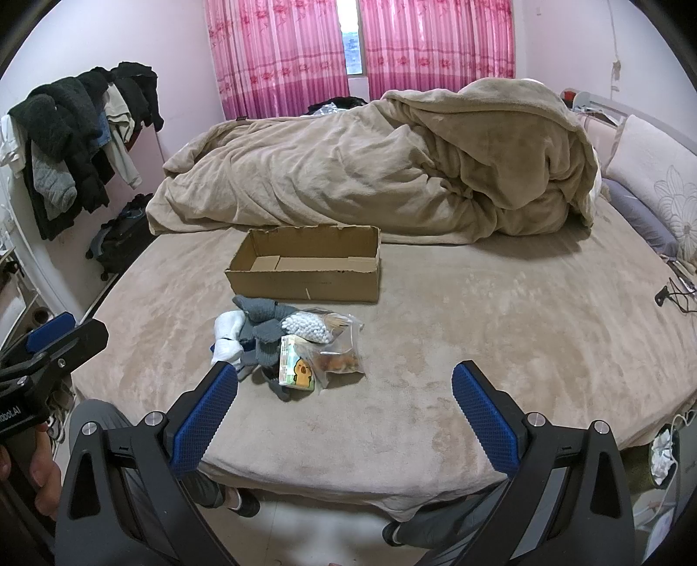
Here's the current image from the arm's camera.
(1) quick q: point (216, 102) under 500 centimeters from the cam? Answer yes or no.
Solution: Yes.
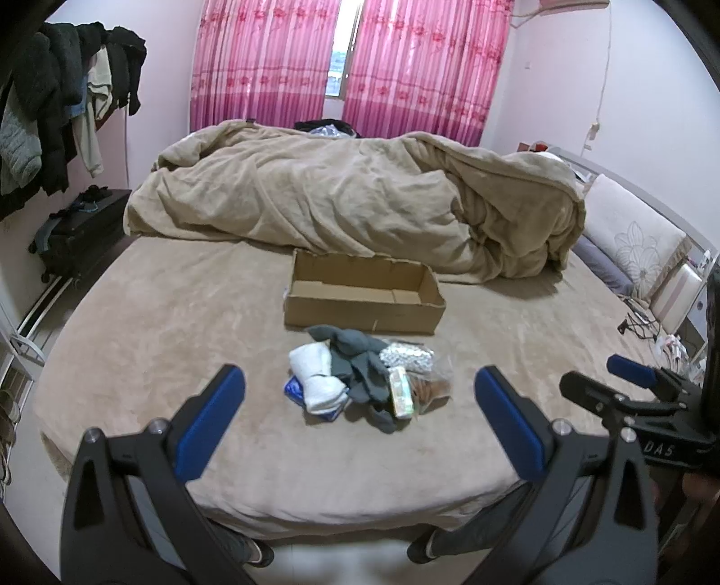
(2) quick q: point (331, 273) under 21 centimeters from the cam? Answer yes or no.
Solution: No.
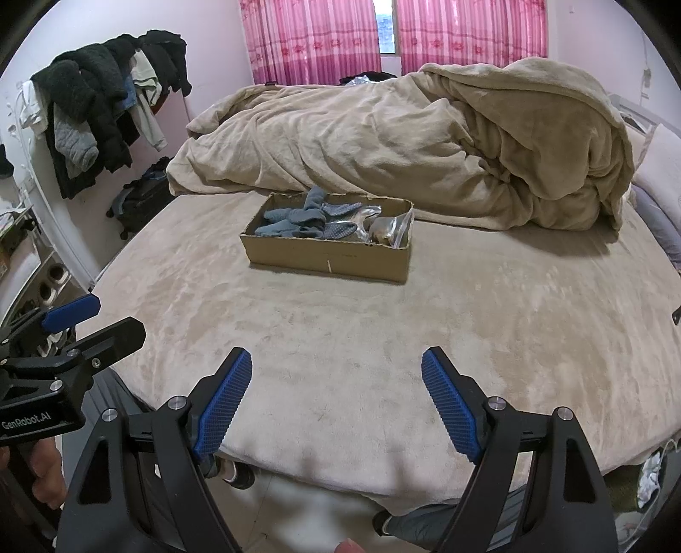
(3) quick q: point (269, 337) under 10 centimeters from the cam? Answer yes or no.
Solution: No.
